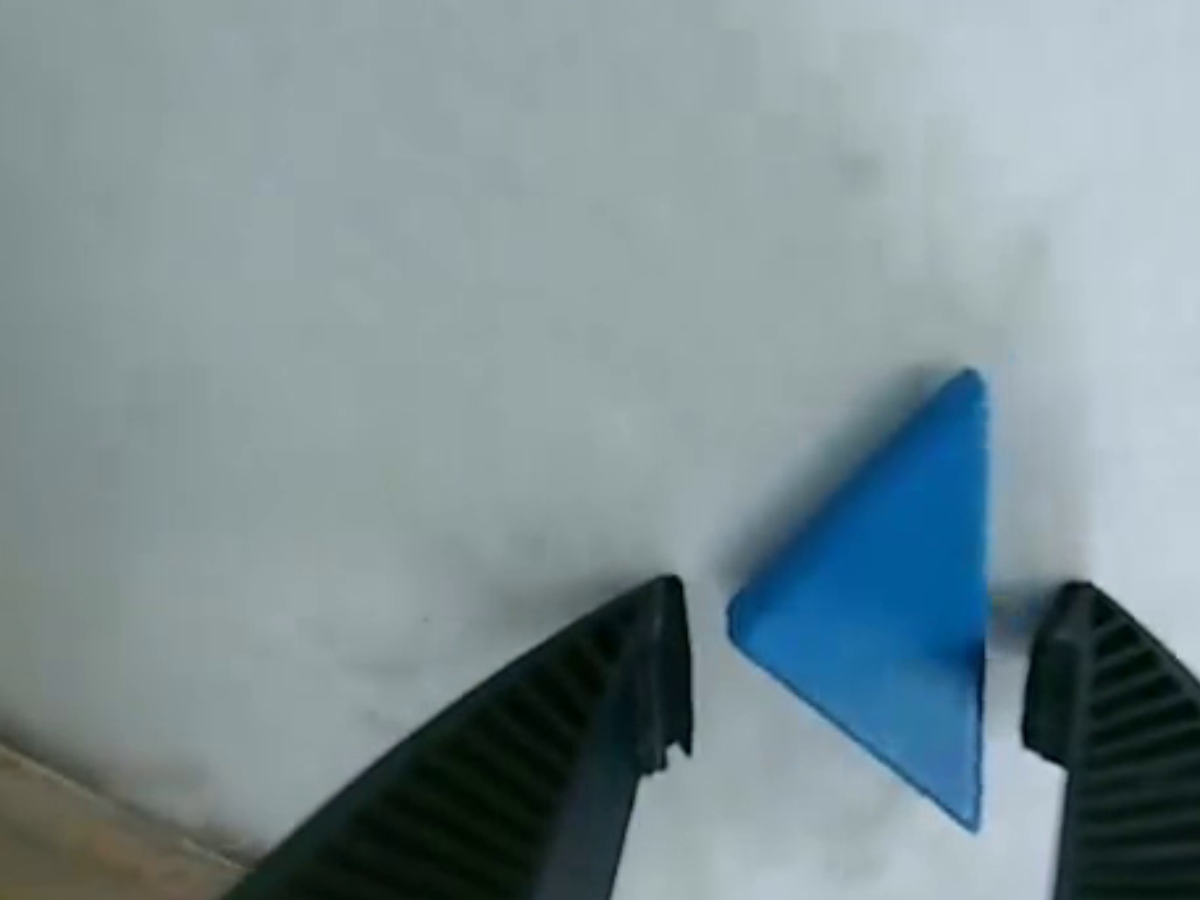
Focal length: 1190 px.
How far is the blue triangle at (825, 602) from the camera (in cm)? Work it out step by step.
Actual span ≈ 2.7 cm
Edges: (731, 602), (988, 602)
Span in pixels = 988 − 731 = 257 px
Distance from the camera = focal length × actual span ÷ span in pixels = 1190 × 2.7 ÷ 257 = 12.5 cm
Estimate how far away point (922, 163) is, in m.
0.117
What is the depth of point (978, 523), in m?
0.121
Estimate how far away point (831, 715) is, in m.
0.127
